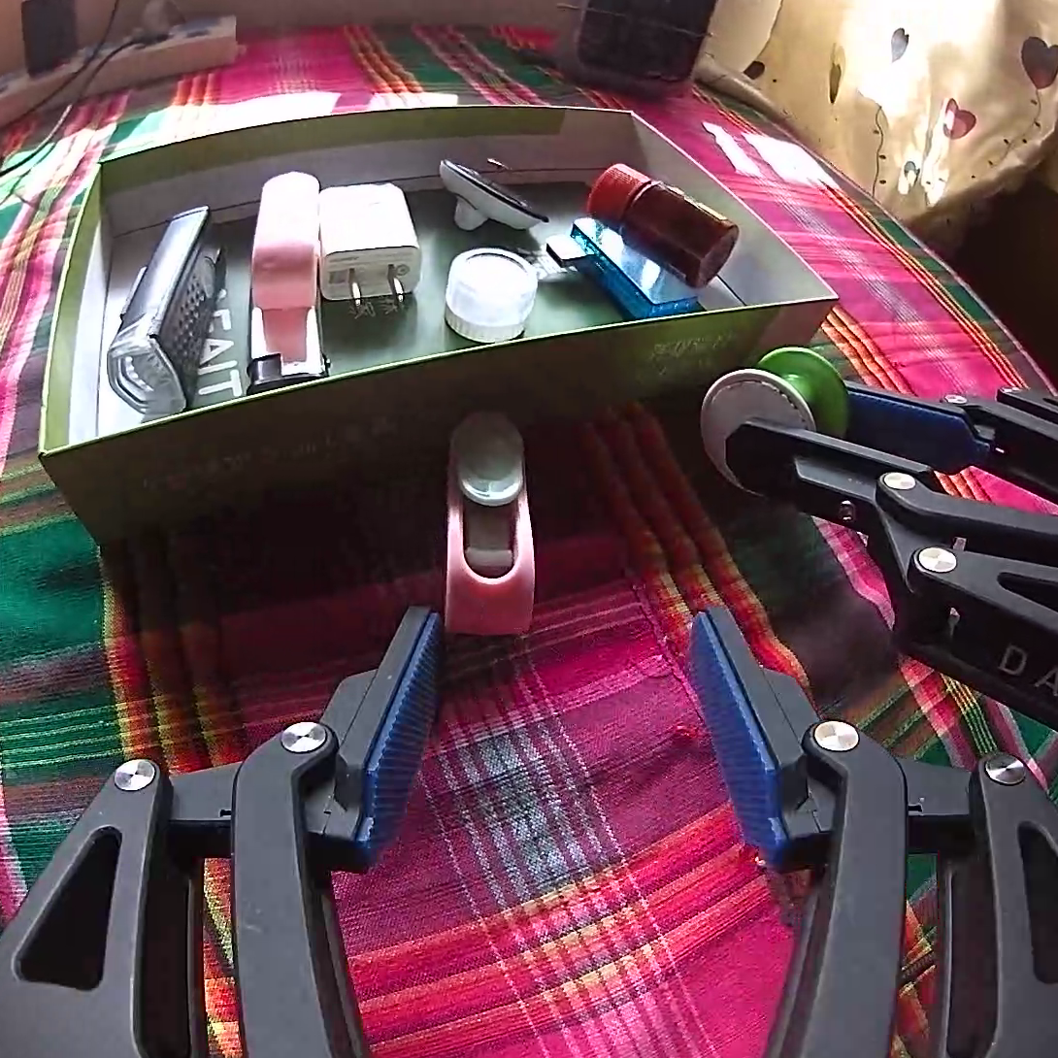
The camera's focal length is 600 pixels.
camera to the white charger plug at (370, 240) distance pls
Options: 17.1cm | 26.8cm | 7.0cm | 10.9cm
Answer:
17.1cm
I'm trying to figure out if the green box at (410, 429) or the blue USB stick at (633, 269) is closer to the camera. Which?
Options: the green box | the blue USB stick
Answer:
the green box
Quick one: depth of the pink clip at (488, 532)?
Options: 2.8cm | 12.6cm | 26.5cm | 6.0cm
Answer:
12.6cm
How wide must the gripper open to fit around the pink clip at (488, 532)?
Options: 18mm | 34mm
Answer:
18mm
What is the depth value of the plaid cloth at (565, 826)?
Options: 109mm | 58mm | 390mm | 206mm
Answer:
109mm
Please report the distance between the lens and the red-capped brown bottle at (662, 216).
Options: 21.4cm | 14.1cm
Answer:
21.4cm
